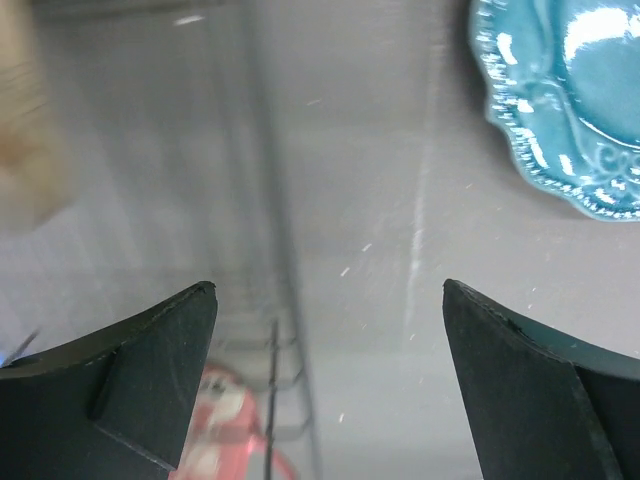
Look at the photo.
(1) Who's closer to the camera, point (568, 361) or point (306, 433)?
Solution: point (568, 361)
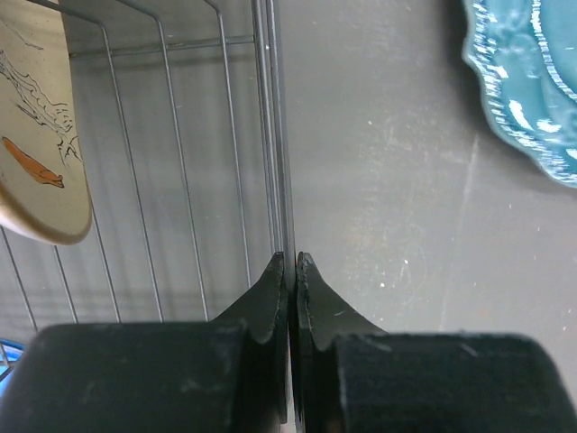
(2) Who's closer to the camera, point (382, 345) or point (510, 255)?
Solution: point (382, 345)
